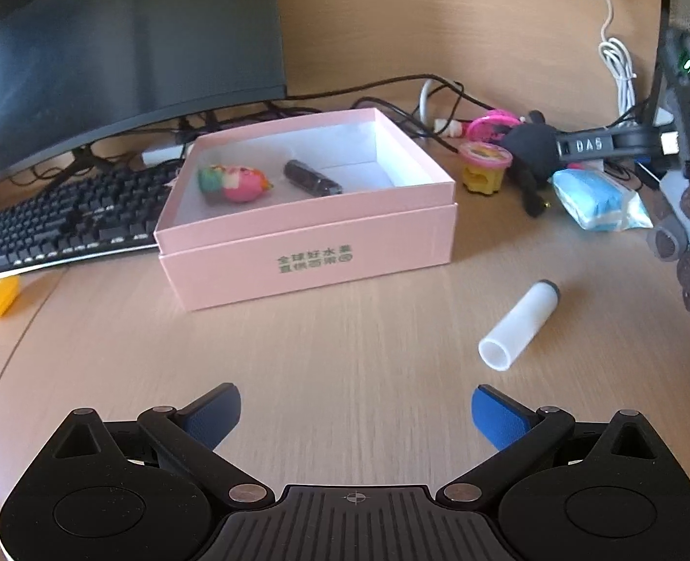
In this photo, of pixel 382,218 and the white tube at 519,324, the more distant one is pixel 382,218.
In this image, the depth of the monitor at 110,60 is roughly 31 cm.
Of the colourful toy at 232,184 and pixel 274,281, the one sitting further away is the colourful toy at 232,184.
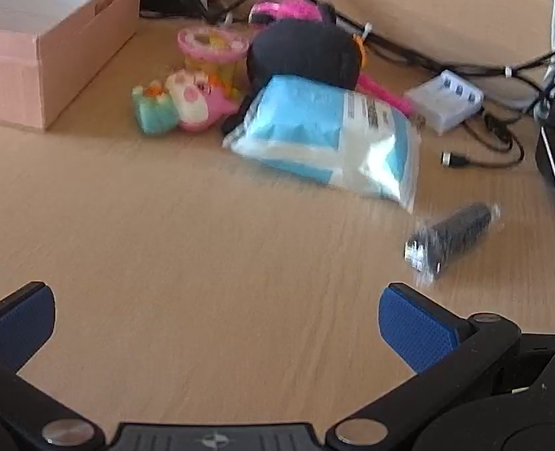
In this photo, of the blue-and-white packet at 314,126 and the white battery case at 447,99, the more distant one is the white battery case.
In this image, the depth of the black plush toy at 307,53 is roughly 35 cm.
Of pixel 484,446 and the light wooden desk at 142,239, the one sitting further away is the light wooden desk at 142,239.
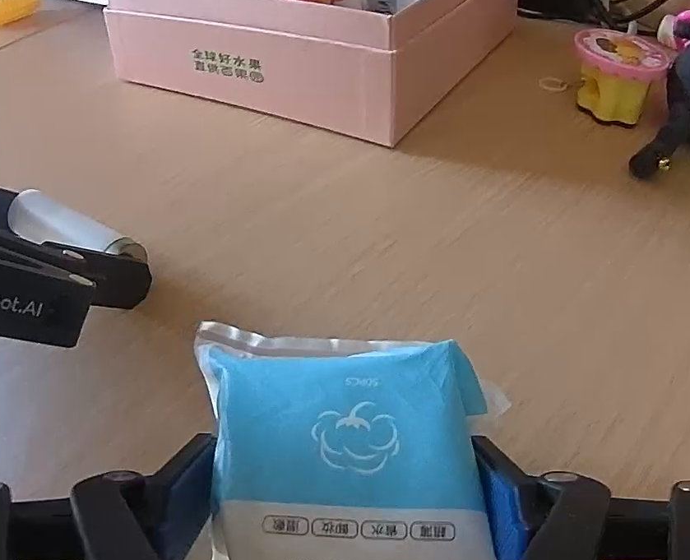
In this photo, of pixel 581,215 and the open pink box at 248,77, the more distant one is the open pink box at 248,77.
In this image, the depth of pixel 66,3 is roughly 52 cm.
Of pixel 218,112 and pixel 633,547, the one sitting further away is pixel 218,112.
